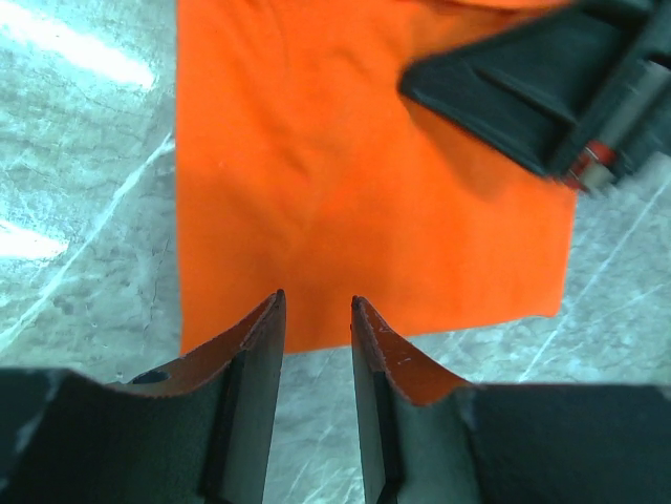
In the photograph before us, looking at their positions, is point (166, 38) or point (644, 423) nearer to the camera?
point (644, 423)

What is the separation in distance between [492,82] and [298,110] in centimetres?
8.3

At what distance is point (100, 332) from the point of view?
0.571ft

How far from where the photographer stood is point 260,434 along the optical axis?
0.098 metres

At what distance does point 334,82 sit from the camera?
18.6 centimetres

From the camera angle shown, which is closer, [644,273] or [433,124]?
[433,124]

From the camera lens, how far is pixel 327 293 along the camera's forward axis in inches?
8.40

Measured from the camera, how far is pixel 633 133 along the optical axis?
0.146 m

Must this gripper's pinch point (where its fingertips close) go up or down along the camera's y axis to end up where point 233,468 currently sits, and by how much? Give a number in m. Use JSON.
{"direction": "down", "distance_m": 0.021}

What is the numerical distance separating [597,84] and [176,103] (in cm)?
16.2

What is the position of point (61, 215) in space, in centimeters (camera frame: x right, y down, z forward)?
(-10.6, -1.5, 15.8)

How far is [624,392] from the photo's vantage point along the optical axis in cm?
3.3

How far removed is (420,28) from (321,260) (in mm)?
120

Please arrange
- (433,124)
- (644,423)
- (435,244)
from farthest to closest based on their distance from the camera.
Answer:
1. (435,244)
2. (433,124)
3. (644,423)

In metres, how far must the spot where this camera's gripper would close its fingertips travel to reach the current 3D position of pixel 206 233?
0.064

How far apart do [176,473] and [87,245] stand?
0.138 meters

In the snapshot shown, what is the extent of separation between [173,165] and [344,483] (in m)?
0.212

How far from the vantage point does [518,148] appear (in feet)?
0.566

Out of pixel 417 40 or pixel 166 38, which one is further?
pixel 417 40

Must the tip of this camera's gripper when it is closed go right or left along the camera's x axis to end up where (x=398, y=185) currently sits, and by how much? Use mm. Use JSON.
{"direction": "right", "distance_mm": 39}

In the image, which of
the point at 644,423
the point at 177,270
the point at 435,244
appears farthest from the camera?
the point at 435,244

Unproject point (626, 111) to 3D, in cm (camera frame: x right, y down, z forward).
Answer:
(10.4, -5.1, 14.5)

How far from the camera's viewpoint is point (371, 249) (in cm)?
21.5

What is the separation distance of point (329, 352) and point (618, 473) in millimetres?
203

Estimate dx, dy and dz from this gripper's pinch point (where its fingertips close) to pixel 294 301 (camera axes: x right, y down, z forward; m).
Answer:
(-0.014, 0.006, 0.057)

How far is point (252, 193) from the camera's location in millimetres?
182

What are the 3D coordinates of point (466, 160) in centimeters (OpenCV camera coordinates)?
(7.3, -5.2, 22.7)
